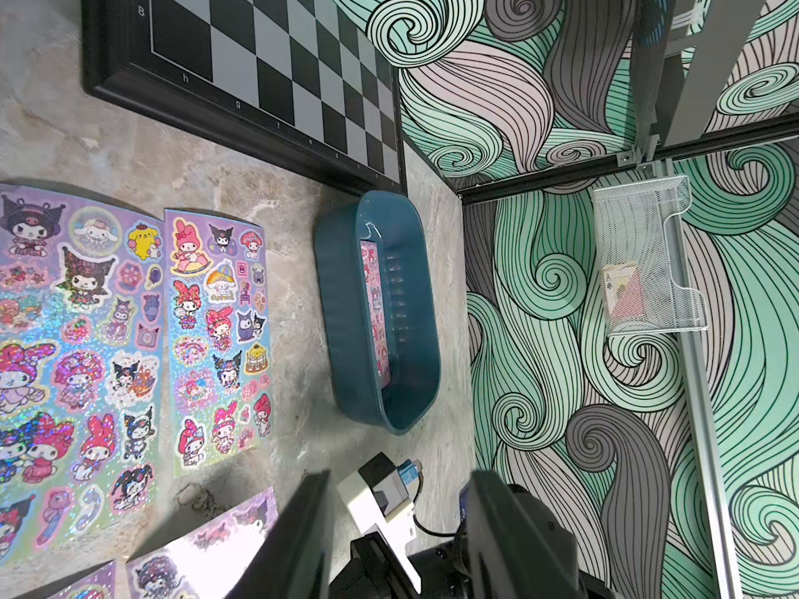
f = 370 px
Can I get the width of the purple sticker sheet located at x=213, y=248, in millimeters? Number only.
80
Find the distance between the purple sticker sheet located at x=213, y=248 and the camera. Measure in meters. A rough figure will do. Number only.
0.28
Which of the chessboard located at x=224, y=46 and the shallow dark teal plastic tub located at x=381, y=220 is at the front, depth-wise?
chessboard
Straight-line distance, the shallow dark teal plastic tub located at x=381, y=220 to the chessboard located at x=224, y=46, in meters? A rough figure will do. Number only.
0.25
